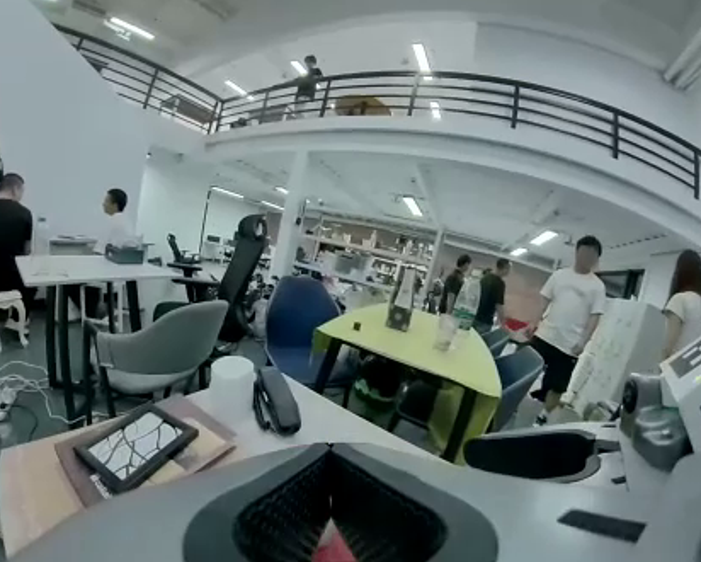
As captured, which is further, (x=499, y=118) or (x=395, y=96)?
(x=395, y=96)

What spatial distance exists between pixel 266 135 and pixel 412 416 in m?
4.265

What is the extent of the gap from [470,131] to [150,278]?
326.1cm

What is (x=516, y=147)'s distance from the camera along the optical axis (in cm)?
251.8

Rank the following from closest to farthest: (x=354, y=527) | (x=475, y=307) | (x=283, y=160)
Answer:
(x=354, y=527)
(x=475, y=307)
(x=283, y=160)

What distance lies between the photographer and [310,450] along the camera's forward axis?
0.280 feet

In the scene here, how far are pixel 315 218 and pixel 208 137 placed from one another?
273.3cm

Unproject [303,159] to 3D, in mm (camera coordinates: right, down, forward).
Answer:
(-650, -1784, 3589)

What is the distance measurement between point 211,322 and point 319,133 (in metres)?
3.464

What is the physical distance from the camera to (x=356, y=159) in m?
3.736

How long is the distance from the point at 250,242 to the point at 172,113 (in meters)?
4.338

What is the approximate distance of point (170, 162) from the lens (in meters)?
4.158

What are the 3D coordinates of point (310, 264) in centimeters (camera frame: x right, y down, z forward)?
(-60.6, -25.4, 389.8)

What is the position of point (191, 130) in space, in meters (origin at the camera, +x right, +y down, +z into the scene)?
(-2.840, -2.896, 3.990)

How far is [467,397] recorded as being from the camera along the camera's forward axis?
753 mm

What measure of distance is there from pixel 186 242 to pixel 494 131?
219.59 inches

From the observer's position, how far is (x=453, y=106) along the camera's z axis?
2.993 m

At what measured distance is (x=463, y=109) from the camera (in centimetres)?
287.8

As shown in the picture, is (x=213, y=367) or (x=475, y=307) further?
(x=475, y=307)

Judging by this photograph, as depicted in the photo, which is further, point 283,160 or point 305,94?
point 283,160

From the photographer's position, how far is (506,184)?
332.1cm

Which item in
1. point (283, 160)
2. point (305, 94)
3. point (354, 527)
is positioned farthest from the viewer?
point (283, 160)

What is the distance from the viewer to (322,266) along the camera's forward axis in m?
3.752
